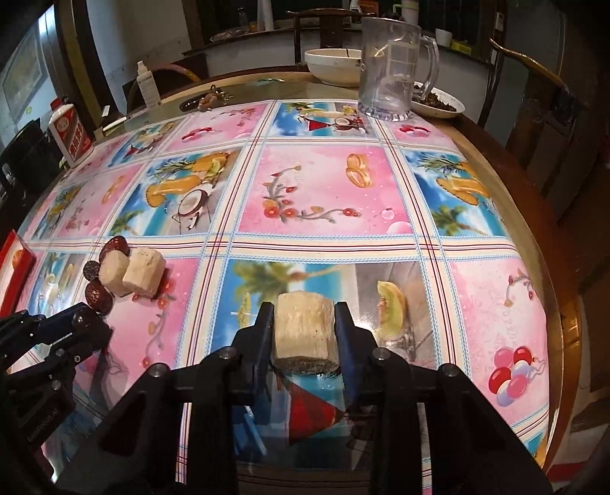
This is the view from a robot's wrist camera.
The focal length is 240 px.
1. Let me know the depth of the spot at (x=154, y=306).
Approximately 0.134 m.
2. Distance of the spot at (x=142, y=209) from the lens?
Approximately 0.192 m.
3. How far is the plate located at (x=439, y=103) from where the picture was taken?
Approximately 0.348 m.
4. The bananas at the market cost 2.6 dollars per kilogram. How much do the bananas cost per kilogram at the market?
They cost 2.6 dollars per kilogram.
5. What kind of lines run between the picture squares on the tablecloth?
Plaid-like stripes
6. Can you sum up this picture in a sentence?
A black gripper is holding a pale, chunky cylindrical piece over a table covered with a colourful printed tablecloth.
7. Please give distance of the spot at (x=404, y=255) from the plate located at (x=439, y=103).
Approximately 0.422 m.
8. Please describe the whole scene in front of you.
My gripper is holding a pale cylindrical piece above a round table with a bright cloth, and a few similar pale pieces and dark reddish-brown items lie to the left. Toward the back are a clear pitcher, a white bowl and a dish of dark food, while a red container and a white bottle stand on the left. Wooden chairs are around the table in a dim room.
